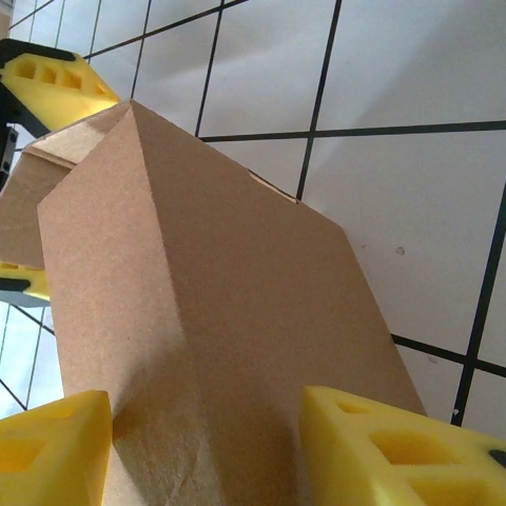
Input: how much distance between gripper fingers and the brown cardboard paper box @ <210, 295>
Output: Estimated at 26 millimetres.
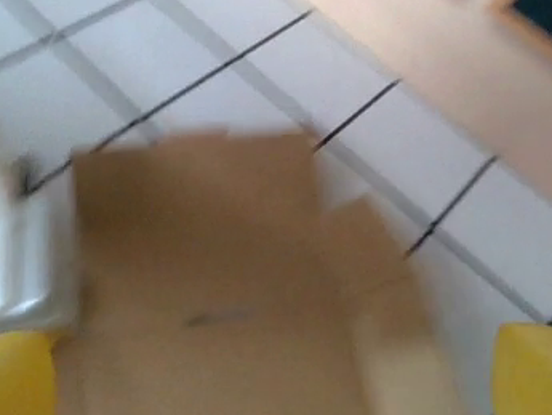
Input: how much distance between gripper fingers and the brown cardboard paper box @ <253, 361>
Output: Estimated at 286 millimetres.
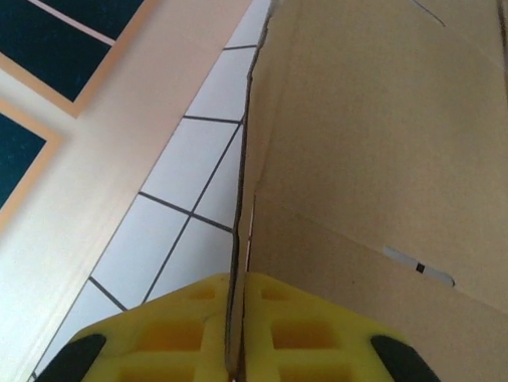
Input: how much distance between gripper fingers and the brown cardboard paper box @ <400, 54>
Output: Estimated at 142 millimetres.
